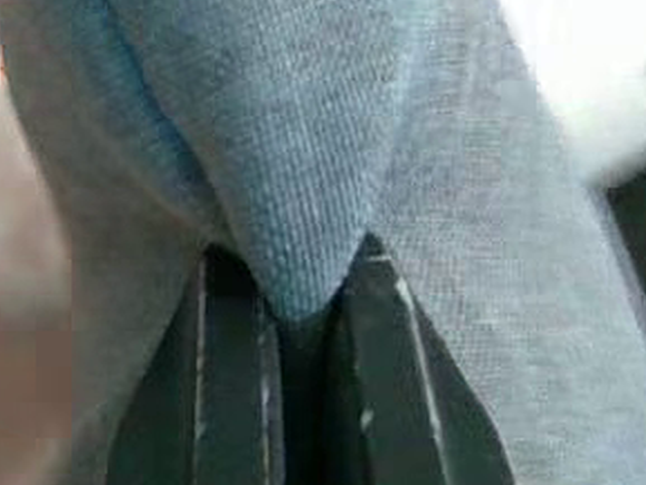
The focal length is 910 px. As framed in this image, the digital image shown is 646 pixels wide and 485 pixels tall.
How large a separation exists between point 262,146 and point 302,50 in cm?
1.2

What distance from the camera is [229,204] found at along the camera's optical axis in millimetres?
91

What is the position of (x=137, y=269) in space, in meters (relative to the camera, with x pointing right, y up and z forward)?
(-0.024, -0.003, 0.117)

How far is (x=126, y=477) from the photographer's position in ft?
0.241

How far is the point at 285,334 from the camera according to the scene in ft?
0.289

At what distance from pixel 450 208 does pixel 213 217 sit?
32 millimetres

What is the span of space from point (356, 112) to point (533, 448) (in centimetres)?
4.5

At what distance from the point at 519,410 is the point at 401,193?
0.095 feet

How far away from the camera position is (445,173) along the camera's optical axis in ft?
0.367

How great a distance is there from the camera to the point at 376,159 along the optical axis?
0.318 ft

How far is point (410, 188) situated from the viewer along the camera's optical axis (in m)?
0.108

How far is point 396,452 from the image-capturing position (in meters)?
0.074

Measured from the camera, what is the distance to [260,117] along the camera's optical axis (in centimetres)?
9.2

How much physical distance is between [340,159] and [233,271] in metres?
0.016

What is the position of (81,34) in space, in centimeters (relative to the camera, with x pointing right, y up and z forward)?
(-2.7, 2.4, 9.9)

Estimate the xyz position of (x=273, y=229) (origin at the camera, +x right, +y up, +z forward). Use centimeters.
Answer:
(-0.5, 0.1, 8.9)

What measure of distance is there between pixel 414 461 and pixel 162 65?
4.9 centimetres

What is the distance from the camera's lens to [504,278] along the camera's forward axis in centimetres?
11.5
